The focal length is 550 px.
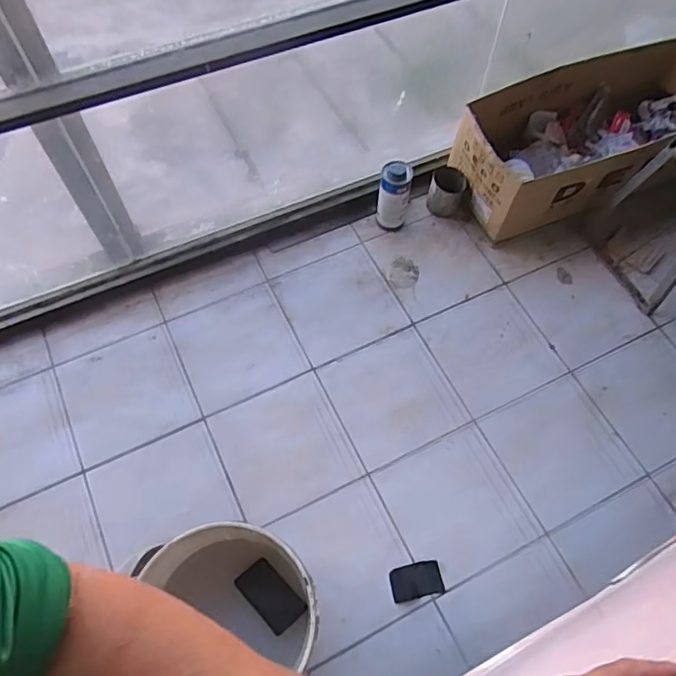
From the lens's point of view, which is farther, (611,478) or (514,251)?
(514,251)

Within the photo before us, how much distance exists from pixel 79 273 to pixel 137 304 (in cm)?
19.6

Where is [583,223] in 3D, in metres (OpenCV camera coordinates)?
(0.728, -0.338, 1.625)

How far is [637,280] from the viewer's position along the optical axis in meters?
1.577

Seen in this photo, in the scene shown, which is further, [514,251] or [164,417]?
[514,251]

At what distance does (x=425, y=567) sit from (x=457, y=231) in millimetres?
978

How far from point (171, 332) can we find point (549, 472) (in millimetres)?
1053

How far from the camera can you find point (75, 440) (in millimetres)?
1433

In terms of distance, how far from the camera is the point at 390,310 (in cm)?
153.6

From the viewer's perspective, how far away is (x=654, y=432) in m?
1.375

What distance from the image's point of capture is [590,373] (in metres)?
1.456

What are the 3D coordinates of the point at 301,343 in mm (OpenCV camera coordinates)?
(-102, 16, 1504)

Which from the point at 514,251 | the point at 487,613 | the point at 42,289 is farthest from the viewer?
the point at 514,251

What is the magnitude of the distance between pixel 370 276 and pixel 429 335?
0.251 m

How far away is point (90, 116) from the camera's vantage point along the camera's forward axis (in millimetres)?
2472

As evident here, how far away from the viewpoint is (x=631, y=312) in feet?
5.081

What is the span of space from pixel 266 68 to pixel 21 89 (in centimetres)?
152.7

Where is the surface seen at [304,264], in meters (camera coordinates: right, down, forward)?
(-0.098, -0.218, 1.627)

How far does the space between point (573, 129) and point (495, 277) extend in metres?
0.564

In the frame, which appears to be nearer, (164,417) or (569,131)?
(164,417)

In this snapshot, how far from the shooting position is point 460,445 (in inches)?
53.31

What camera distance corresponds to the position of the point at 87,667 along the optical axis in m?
0.266

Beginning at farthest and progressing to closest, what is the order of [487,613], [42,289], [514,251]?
[514,251]
[42,289]
[487,613]
